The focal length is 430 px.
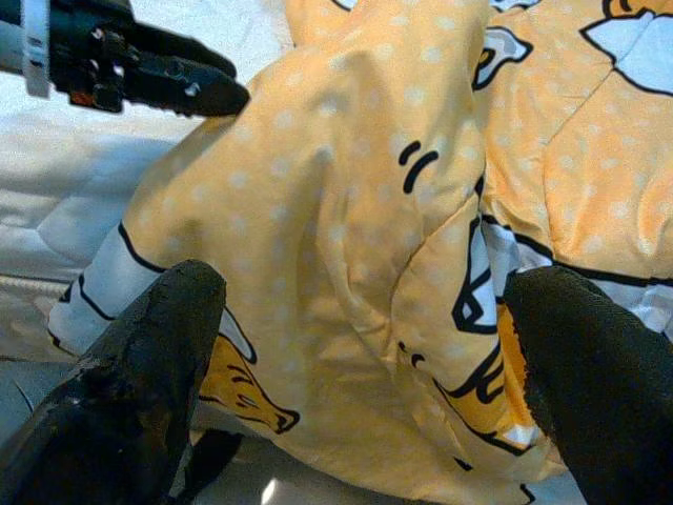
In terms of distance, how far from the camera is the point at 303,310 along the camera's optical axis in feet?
0.990

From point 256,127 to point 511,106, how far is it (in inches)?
7.74

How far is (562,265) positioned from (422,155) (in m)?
0.119

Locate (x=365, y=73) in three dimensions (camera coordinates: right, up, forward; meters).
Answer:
(0.017, 0.100, 0.239)

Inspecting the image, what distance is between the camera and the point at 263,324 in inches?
12.02

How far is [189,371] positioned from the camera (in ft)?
0.254

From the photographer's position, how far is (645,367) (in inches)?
2.48

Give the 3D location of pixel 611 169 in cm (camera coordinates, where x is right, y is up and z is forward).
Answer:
(18.7, 5.5, 28.7)

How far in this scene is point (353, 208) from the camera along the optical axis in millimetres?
259

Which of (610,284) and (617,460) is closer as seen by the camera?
(617,460)

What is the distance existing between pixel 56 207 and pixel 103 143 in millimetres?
62

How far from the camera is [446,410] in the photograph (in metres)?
0.299

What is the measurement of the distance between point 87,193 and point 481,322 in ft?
0.976

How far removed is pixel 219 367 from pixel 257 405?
0.048 metres

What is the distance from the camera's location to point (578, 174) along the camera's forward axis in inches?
11.30

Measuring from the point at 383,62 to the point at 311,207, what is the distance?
0.093 metres

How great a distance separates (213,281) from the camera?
99 mm

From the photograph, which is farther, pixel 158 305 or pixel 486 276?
pixel 486 276

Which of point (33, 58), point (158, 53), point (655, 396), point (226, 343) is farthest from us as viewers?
point (226, 343)

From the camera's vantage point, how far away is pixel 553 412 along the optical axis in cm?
8.3

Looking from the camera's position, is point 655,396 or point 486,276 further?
point 486,276

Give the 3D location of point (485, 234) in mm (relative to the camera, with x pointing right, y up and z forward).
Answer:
(97, 11, 275)

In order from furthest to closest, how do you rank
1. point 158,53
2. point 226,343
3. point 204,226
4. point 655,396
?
point 226,343
point 204,226
point 158,53
point 655,396
